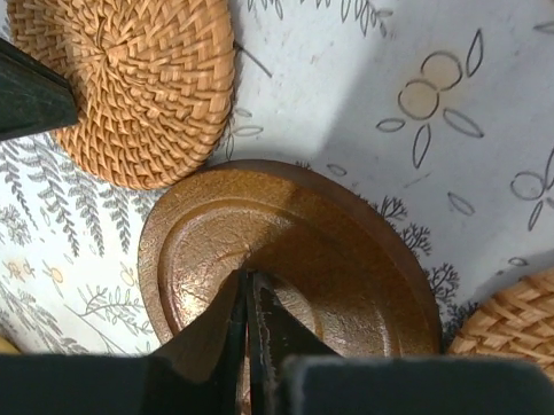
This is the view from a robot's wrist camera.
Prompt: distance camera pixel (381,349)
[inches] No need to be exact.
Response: 5

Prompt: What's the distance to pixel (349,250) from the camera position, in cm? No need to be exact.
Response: 12

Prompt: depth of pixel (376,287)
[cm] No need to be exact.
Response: 12

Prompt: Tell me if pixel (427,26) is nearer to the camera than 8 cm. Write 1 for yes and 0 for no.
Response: 0

